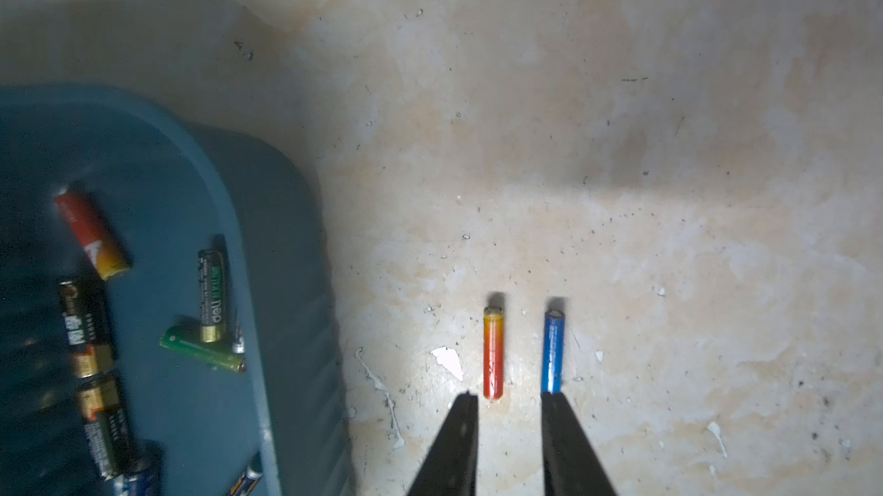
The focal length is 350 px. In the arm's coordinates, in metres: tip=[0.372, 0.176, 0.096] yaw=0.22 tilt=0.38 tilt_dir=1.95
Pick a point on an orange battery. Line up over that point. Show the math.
Orange battery: at (492, 313)
Going straight down, the gripper lands at: (504, 312)
Offset right in the picture ≈ -0.006 m
Offset up in the picture ≈ -0.001 m
Picture right, in the arm's axes = (cos(yaw), sin(yaw)) = (cos(0.22), sin(0.22)) = (0.976, 0.218)
Picture up, in the arm's axes = (-sin(yaw), cos(yaw)) = (-0.218, 0.976)
Move = offset right × picture right + offset up × picture up = -0.006 × (0.976, 0.218) + (-0.001) × (-0.218, 0.976) = (-0.006, -0.002) m
New position = tip + move = (0.372, 0.176) + (-0.006, -0.002) = (0.366, 0.174) m
Distance to move = √((-0.006)² + (-0.002)²) = 0.006 m
Lined up before the move (within 0.02 m)? 0.006 < 0.02, so yes
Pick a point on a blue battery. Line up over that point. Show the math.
Blue battery: at (554, 317)
Going straight down, the gripper lands at: (504, 312)
Offset right in the picture ≈ 0.024 m
Offset up in the picture ≈ -0.001 m
Picture right, in the arm's axes = (cos(yaw), sin(yaw)) = (cos(0.22), sin(0.22)) = (0.976, 0.218)
Picture up, in the arm's axes = (-sin(yaw), cos(yaw)) = (-0.218, 0.976)
Move = offset right × picture right + offset up × picture up = 0.024 × (0.976, 0.218) + (-0.001) × (-0.218, 0.976) = (0.024, 0.004) m
New position = tip + move = (0.372, 0.176) + (0.024, 0.004) = (0.396, 0.180) m
Distance to move = √(0.024² + 0.004²) = 0.024 m
Lined up before the move (within 0.02 m)? 0.024 ≥ 0.02, so no
